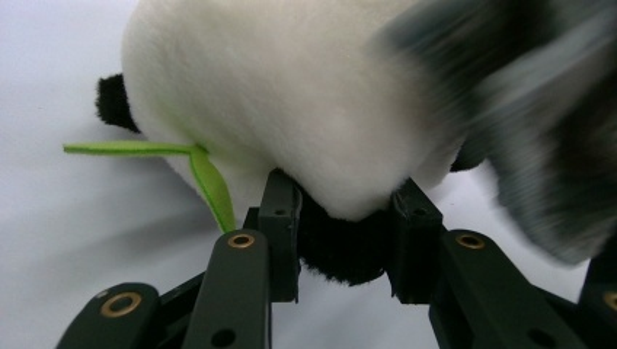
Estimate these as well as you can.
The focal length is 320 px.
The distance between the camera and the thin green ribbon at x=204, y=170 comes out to 109mm.
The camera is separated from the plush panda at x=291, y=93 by 79mm.
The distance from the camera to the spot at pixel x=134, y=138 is 155mm.
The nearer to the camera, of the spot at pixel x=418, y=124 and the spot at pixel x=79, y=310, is the spot at pixel x=418, y=124.
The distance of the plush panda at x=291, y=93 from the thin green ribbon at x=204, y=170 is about 47mm.
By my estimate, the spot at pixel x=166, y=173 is 155mm from the camera.
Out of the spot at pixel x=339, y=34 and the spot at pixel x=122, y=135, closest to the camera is the spot at pixel x=339, y=34.
